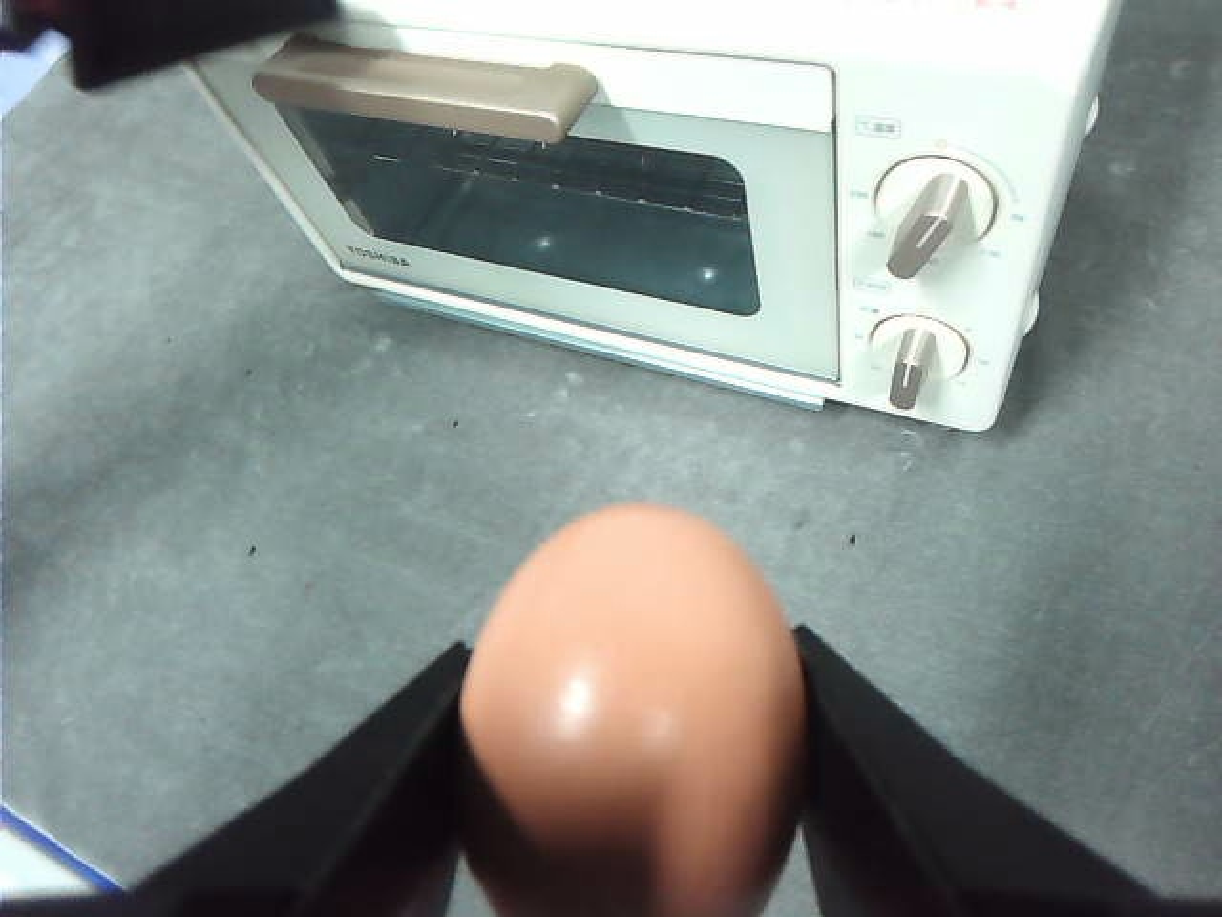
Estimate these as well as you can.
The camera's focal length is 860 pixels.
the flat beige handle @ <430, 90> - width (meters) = 0.025
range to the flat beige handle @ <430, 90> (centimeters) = 29.6
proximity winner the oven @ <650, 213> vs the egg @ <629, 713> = egg
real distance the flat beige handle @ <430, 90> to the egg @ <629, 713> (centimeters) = 26.6
